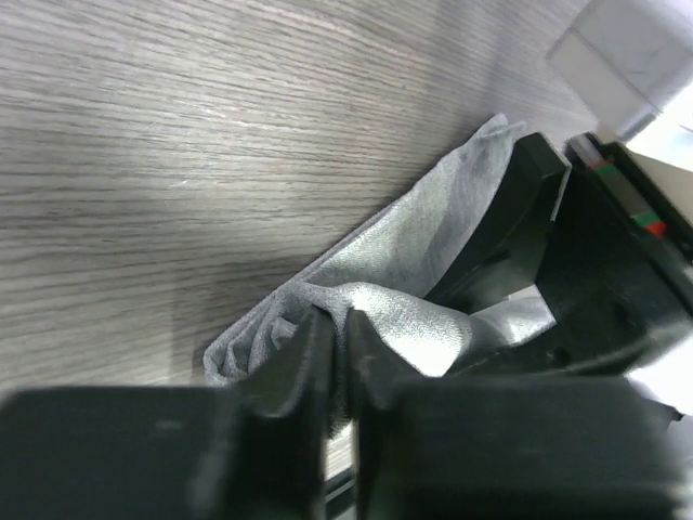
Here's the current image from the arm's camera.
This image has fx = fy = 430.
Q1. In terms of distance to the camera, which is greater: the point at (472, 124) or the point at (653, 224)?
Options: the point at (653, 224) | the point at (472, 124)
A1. the point at (472, 124)

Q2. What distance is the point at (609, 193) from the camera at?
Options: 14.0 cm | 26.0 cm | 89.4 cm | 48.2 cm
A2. 14.0 cm

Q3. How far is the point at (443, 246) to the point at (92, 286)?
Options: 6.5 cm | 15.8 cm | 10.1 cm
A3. 15.8 cm

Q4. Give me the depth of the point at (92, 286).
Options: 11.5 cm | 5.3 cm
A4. 11.5 cm

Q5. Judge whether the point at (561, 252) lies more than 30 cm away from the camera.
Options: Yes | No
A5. No

